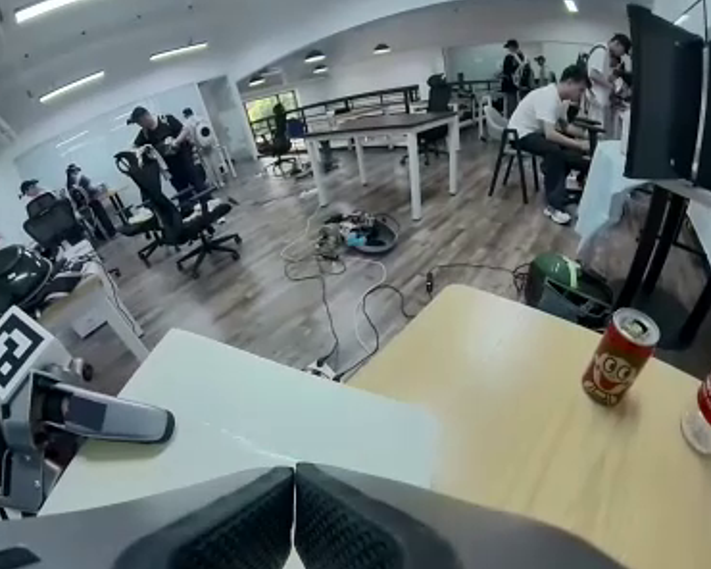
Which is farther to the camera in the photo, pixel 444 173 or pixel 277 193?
pixel 277 193

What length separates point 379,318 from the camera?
59.11 inches

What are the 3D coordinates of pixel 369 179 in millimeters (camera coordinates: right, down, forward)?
(200, -1298, 3602)

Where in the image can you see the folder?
[266, 414]

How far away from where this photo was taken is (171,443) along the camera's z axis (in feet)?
0.521

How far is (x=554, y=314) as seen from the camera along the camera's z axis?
4.054ft

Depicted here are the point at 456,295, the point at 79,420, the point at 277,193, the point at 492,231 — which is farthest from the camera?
the point at 277,193

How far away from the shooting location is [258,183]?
15.216ft

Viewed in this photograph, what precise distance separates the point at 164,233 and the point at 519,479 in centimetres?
254.5

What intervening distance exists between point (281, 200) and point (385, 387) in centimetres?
355.2

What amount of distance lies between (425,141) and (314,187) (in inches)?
67.98

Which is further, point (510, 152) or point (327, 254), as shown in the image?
point (510, 152)

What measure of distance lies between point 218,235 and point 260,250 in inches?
35.39

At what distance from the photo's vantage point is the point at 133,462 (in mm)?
141

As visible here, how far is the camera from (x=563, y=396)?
0.277 metres

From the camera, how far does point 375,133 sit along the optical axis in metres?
2.184

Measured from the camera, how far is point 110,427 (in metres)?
0.139

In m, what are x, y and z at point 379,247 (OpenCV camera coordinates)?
(0.164, -0.254, 1.999)
